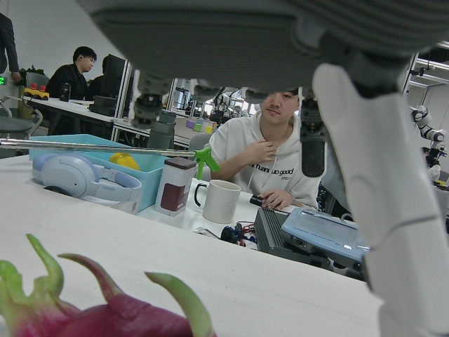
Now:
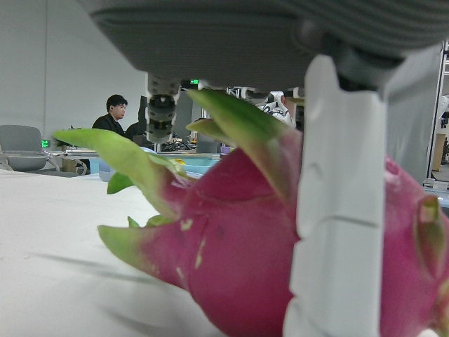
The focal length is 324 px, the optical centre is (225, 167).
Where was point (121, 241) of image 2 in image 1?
out of view
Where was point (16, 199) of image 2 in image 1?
out of view
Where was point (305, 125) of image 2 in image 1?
on the gripper
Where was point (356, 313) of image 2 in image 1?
out of view
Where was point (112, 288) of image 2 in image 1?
out of view
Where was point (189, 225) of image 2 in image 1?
out of view
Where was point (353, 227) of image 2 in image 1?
out of view
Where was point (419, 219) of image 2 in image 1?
out of view
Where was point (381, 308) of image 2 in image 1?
out of view
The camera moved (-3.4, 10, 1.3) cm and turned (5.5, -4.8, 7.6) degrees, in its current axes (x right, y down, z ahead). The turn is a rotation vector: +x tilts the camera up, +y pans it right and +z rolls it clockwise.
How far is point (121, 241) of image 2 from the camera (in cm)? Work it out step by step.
In image 1: out of view, so can't triangulate
Estimated depth ~ 12.8 cm
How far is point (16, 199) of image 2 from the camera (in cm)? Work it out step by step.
In image 1: out of view, so can't triangulate
Estimated depth ~ 39.6 cm
